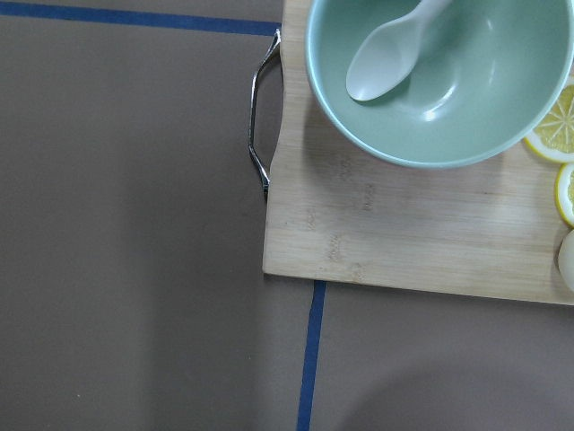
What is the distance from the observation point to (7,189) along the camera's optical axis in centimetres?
32.9

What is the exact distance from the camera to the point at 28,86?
0.322 m

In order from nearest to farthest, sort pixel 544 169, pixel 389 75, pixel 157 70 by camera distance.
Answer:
pixel 389 75
pixel 544 169
pixel 157 70

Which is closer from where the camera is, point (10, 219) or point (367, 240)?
point (367, 240)

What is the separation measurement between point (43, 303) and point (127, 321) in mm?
71

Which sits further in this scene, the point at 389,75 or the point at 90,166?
the point at 90,166

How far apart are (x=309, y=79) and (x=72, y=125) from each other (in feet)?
0.663

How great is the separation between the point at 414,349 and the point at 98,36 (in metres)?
0.339

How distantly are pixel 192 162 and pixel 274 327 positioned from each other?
14.2cm

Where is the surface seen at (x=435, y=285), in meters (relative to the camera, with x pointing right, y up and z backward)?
(0.107, -0.052, -0.302)

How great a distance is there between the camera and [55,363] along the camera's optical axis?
335 millimetres

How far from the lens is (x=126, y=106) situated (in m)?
0.318

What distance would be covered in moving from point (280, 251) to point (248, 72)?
0.445 feet

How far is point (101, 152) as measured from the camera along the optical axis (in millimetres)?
321

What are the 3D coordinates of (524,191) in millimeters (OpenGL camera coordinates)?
(168, 16, -294)

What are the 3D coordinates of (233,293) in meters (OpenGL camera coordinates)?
(-0.042, -0.061, -0.321)

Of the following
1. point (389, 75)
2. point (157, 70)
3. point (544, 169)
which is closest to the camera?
point (389, 75)

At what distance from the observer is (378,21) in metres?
0.265

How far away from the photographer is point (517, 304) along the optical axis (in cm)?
30.6

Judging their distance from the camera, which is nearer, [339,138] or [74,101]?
[339,138]

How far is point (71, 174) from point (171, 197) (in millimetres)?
82

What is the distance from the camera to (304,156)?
300mm

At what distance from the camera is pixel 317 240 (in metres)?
0.304
